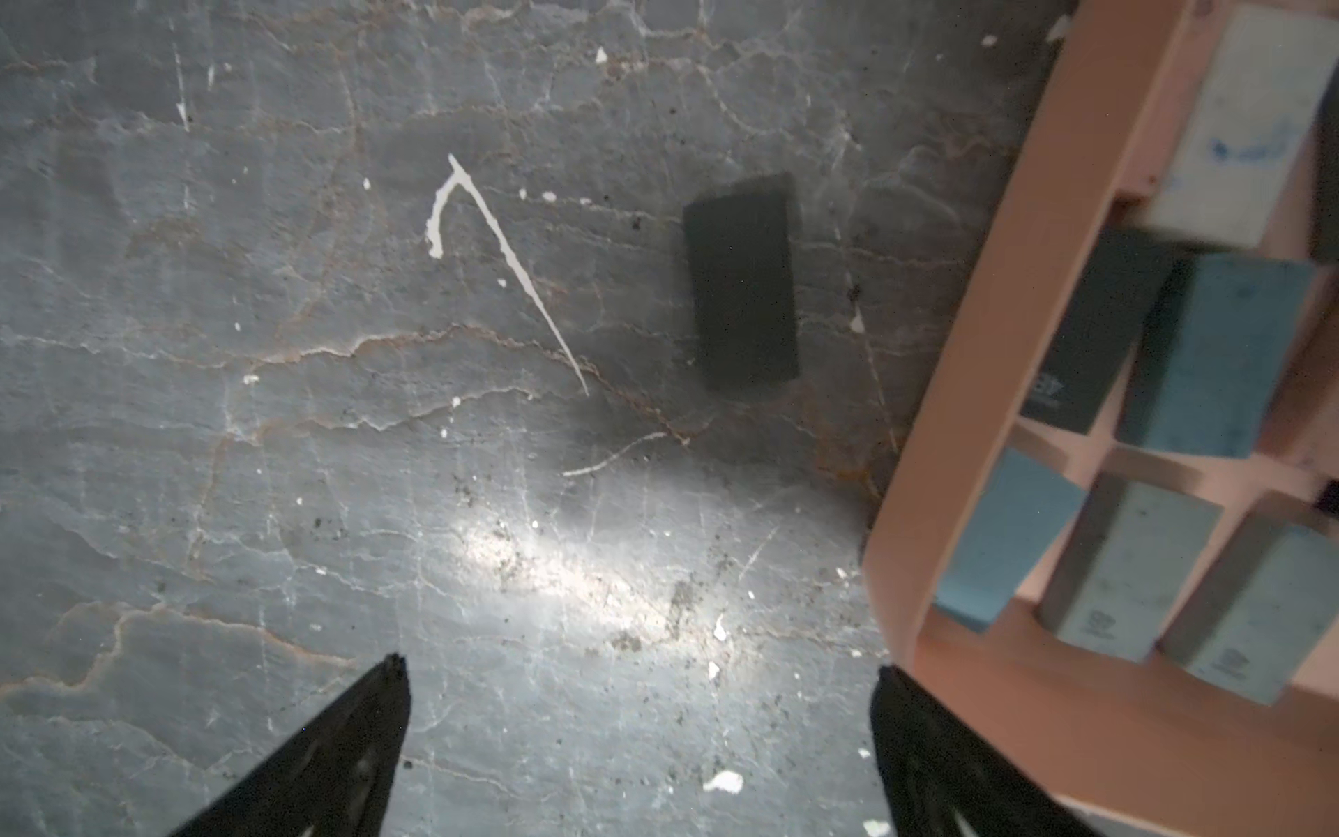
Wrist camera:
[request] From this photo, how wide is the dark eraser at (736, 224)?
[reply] 1.1 inches
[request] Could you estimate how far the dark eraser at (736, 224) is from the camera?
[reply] 5.0 inches
